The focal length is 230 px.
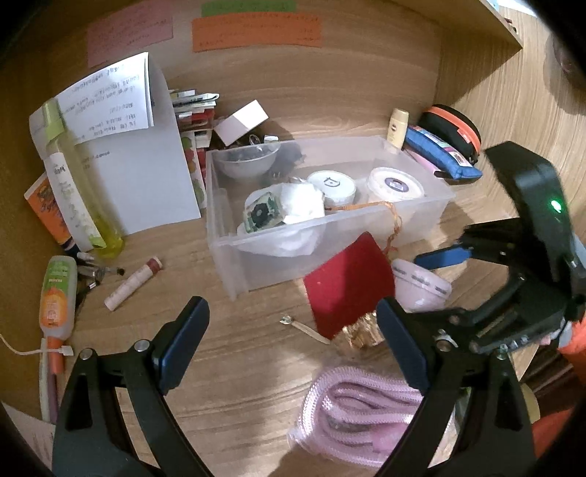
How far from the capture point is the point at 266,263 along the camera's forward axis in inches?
7.07

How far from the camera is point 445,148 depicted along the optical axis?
0.332m

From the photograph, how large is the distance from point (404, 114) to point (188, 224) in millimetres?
431

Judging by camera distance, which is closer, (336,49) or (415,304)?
(415,304)

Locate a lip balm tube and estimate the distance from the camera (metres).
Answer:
[132,283], 0.189 metres

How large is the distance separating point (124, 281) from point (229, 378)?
0.165 meters

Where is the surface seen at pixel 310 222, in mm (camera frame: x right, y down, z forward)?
(13, -11, 164)

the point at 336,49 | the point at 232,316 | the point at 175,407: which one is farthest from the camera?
the point at 336,49

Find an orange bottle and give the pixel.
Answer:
(59,294)

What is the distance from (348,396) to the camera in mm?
126

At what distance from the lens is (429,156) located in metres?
0.358

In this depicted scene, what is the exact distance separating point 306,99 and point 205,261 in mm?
312

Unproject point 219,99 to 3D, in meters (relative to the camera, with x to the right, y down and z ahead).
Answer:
(-0.115, -0.217, 0.294)

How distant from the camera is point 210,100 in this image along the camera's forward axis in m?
0.227

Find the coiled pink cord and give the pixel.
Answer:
(359,418)

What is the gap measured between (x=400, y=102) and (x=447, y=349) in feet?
1.653

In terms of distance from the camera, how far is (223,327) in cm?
17.8

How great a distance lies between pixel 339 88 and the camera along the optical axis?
1.117 ft

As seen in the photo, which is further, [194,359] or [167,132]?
[167,132]

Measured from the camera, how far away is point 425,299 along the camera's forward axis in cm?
14.0
